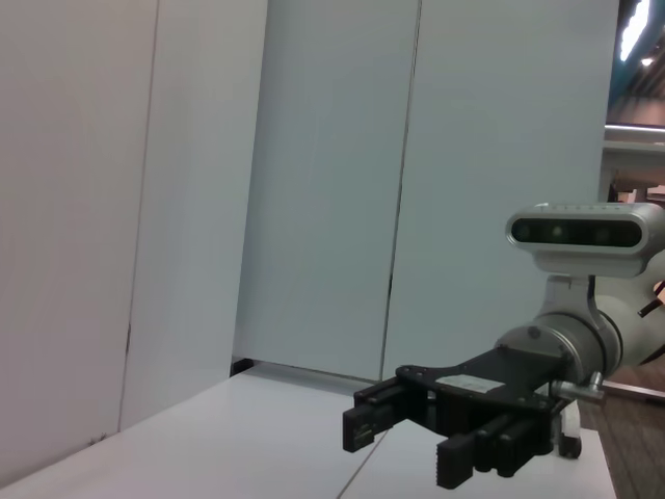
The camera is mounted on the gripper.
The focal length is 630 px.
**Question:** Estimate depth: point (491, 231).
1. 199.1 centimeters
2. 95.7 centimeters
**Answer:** 2

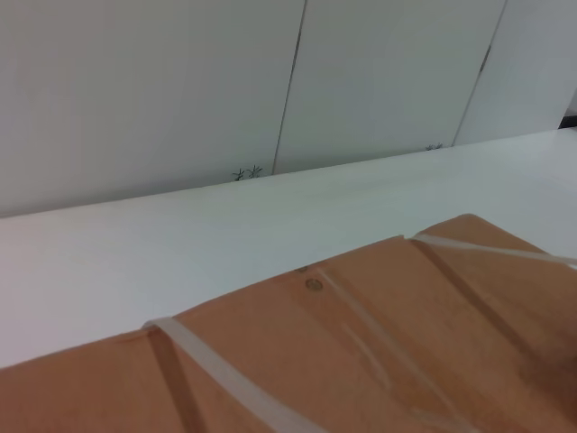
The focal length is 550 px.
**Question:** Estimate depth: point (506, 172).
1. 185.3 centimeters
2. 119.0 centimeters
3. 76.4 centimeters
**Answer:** 3

